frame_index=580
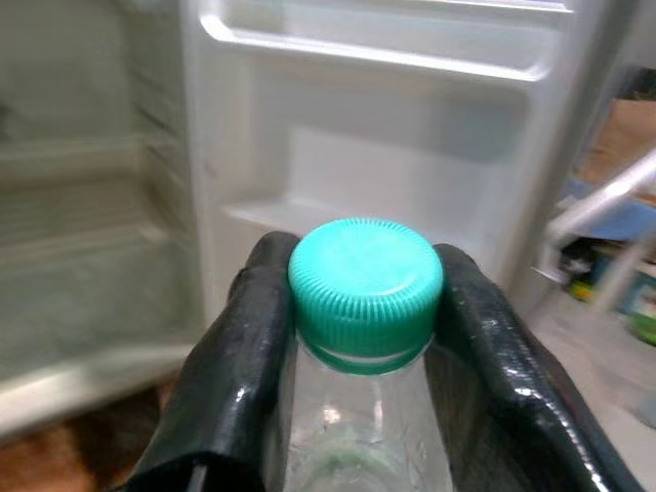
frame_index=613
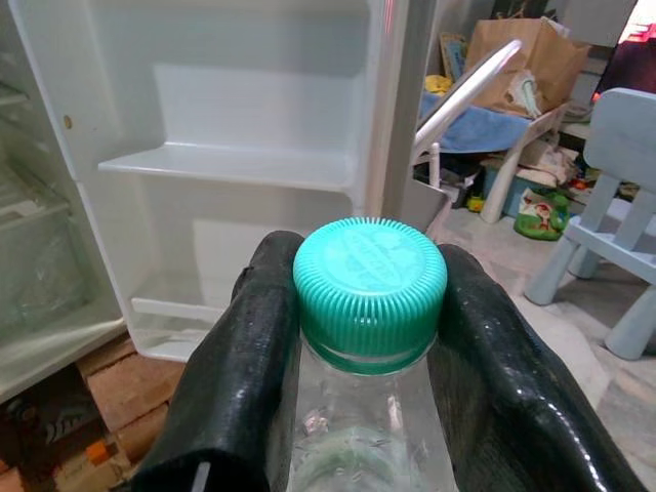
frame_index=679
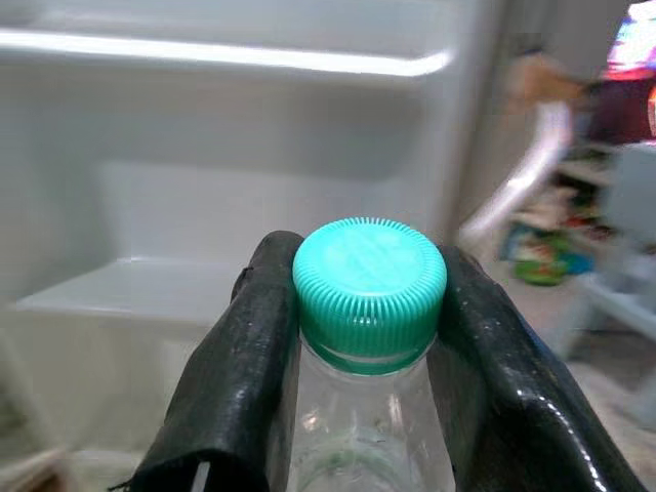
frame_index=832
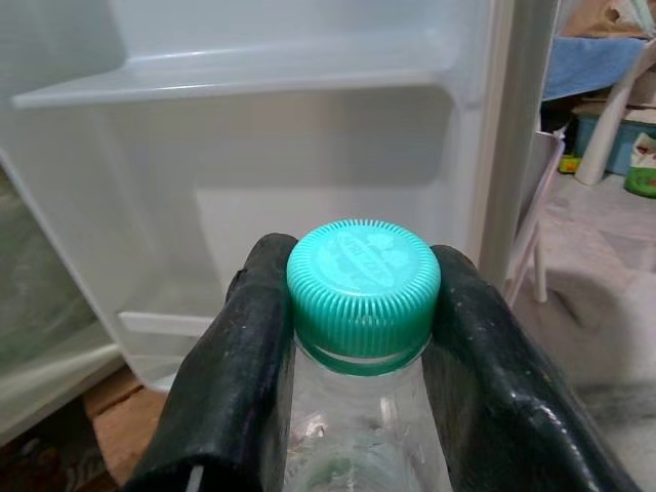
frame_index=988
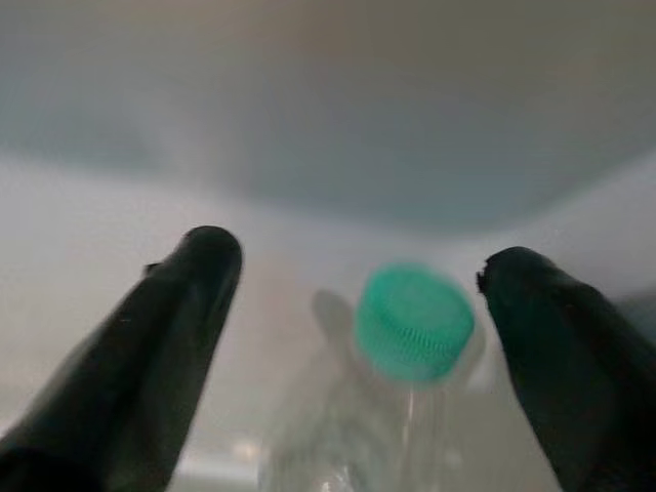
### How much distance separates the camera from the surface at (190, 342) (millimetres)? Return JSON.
{"value_mm": 72}

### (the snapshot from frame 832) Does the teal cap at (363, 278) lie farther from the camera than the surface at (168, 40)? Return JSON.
{"value": false}

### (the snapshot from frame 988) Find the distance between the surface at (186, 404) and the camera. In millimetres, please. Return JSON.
{"value_mm": 74}

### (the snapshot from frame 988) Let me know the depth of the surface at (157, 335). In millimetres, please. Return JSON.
{"value_mm": 62}

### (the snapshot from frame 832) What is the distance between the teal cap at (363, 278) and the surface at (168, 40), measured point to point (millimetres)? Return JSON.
{"value_mm": 320}

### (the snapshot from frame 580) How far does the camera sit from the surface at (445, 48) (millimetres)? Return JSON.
{"value_mm": 349}

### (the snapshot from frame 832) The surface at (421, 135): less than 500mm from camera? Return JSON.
{"value": true}

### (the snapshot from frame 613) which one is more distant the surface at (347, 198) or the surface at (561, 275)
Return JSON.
{"value": "surface at (561, 275)"}

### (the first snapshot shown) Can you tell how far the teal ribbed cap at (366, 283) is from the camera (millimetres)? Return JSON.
{"value_mm": 75}

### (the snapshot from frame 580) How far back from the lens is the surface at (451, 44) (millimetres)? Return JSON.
{"value_mm": 345}

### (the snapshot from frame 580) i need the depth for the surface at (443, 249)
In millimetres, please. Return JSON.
{"value_mm": 89}

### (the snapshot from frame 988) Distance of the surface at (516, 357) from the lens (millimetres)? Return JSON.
{"value_mm": 86}

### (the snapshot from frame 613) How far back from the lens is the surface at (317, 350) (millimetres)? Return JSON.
{"value_mm": 81}

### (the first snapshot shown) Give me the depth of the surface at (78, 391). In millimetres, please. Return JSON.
{"value_mm": 712}

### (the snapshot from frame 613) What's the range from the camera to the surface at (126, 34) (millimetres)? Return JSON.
{"value_mm": 469}

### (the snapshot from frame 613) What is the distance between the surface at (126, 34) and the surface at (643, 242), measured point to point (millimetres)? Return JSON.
{"value_mm": 1192}

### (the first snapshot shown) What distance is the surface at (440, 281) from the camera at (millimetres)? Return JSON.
{"value_mm": 78}

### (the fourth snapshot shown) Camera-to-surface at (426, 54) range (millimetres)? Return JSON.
{"value_mm": 254}

